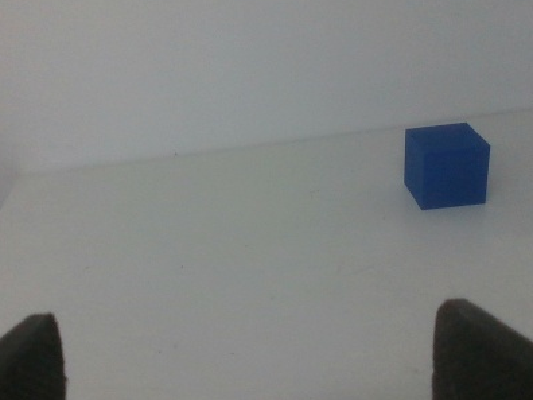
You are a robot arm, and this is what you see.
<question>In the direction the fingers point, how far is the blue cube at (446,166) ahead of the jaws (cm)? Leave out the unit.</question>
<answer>34.9</answer>
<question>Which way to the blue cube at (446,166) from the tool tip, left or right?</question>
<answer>right</answer>
